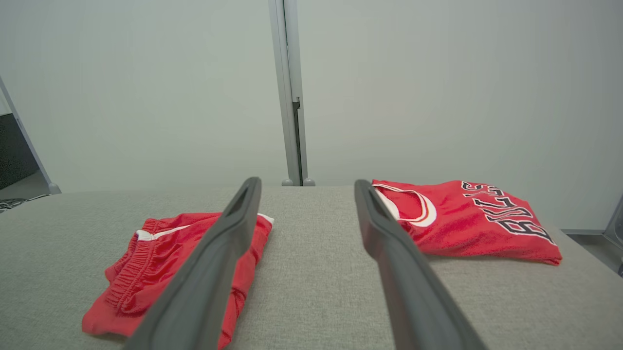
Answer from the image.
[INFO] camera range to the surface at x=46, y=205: 488 mm.
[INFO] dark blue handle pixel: No dark blue handle in view.
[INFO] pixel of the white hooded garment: Not found.
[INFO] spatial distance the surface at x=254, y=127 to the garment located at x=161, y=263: 548 mm.
